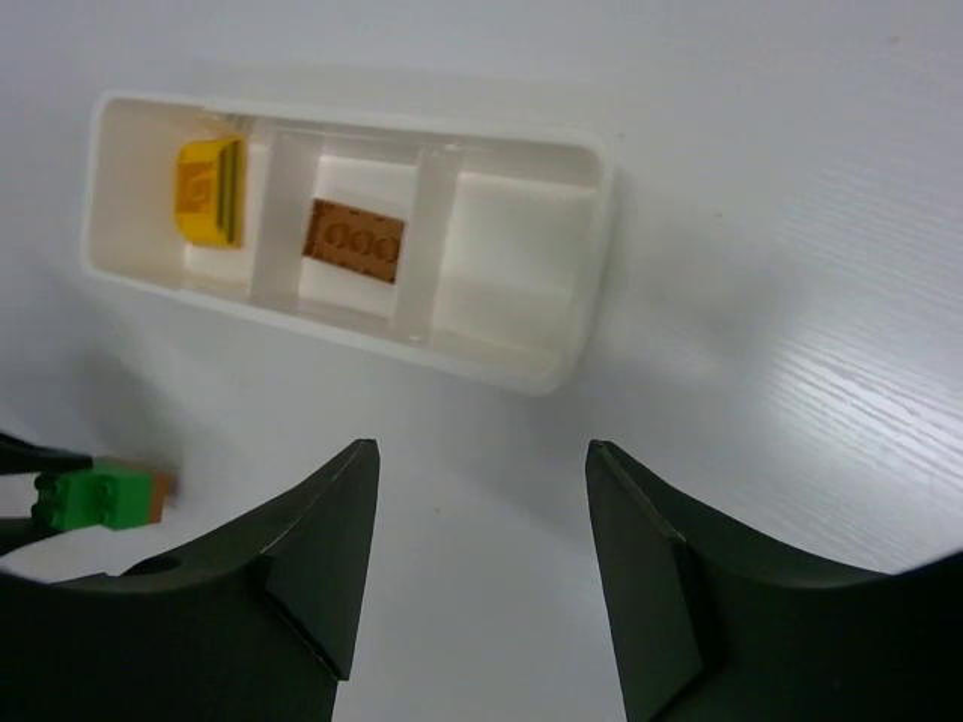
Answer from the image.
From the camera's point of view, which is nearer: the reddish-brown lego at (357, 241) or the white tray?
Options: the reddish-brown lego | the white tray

the white tray

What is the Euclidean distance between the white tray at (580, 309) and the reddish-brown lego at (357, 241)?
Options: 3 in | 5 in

5 in

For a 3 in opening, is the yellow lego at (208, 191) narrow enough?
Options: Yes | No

Yes

